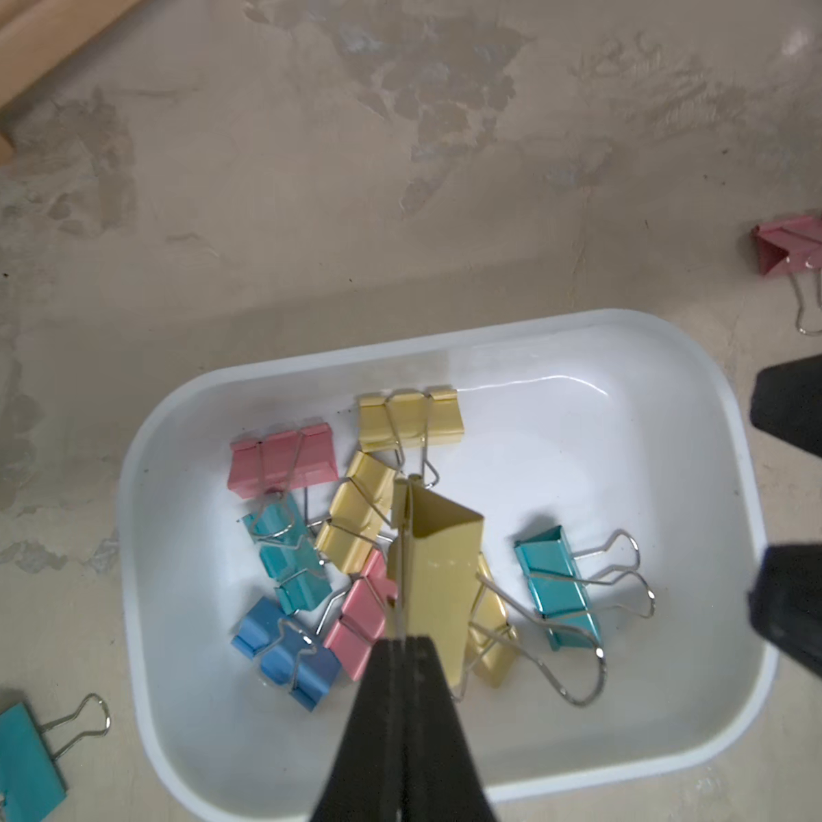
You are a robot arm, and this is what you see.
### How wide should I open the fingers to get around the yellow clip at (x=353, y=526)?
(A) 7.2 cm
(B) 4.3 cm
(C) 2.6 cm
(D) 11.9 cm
(C)

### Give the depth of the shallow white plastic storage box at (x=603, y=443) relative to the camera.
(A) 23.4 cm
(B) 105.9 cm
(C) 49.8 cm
(A)

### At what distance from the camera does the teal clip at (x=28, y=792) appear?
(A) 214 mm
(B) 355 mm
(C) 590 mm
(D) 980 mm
(A)

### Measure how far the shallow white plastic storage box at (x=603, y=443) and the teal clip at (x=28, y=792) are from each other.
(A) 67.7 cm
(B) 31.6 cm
(B)

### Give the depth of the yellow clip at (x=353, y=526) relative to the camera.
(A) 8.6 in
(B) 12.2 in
(A)

